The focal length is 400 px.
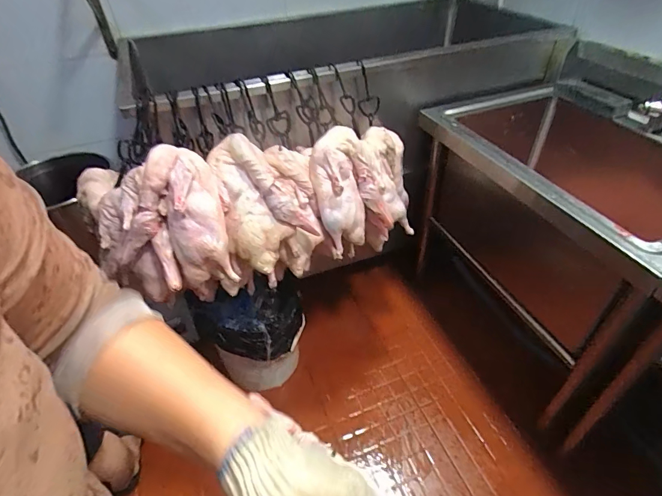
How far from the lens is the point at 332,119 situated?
3.602 ft

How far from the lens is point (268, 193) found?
85.7 cm

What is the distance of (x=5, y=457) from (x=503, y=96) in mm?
1525

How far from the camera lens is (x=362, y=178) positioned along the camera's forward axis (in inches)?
39.46

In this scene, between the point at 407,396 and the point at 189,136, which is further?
the point at 407,396

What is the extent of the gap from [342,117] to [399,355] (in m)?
0.880

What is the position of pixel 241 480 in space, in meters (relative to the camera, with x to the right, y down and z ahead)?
(-0.055, 0.143, 0.246)

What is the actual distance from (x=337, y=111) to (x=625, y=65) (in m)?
0.970

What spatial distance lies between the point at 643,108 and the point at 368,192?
2.697 feet

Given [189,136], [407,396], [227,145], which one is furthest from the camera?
[407,396]

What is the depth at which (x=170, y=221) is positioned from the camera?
2.739ft

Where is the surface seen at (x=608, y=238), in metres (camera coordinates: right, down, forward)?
(0.567, -0.019, 0.816)

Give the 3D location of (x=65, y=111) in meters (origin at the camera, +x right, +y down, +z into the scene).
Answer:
(-0.923, -0.475, 1.390)

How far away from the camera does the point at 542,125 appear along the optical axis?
4.644 ft

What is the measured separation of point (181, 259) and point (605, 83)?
1.475 m

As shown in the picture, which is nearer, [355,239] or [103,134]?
[355,239]

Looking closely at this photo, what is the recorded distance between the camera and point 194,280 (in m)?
0.883

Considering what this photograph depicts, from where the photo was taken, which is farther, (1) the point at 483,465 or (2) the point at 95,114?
(2) the point at 95,114

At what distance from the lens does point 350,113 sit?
1.134m

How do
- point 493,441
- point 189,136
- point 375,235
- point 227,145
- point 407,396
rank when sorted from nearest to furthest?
point 227,145 < point 189,136 < point 375,235 < point 493,441 < point 407,396

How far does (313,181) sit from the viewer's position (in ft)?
3.141

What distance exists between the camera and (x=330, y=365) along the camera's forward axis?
59.91 inches

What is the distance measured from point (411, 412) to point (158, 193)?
104.5cm
